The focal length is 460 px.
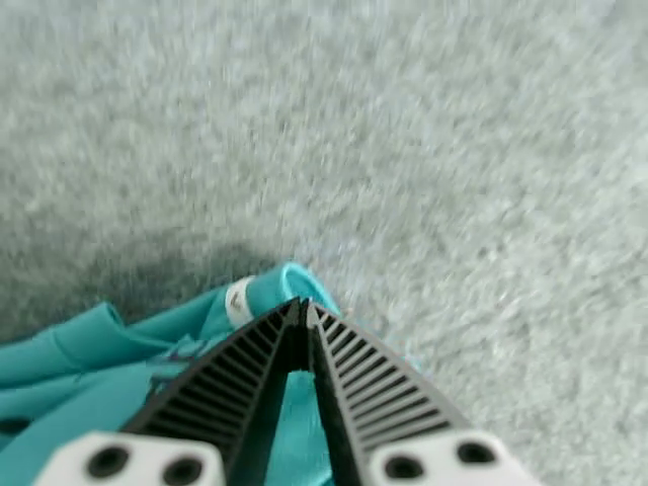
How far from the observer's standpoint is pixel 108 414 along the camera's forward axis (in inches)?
5.33

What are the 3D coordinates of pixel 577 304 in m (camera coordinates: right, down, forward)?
(0.100, 0.024, 0.182)

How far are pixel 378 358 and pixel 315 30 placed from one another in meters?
0.135

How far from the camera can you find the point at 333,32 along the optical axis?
0.179 m

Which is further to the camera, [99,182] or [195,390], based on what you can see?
[99,182]

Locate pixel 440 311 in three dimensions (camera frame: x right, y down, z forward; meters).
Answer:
(0.045, 0.026, 0.177)

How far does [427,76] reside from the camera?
7.14 inches

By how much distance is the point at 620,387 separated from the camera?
181 millimetres

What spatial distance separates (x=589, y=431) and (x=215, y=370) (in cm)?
15.9

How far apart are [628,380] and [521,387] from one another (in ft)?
0.145

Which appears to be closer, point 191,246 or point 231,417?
point 231,417

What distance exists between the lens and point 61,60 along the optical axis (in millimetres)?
171

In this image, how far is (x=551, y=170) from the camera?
0.183m

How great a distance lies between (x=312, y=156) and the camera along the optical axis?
0.176 m

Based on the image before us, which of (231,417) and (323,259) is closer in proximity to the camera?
(231,417)

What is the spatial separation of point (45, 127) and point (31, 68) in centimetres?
2.3

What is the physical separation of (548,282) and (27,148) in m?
0.204

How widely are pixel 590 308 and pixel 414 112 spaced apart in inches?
4.10

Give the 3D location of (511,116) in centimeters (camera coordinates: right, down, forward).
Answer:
(7.5, -5.0, 18.3)

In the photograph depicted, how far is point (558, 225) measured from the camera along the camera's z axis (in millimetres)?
182

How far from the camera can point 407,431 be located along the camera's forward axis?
0.256 ft
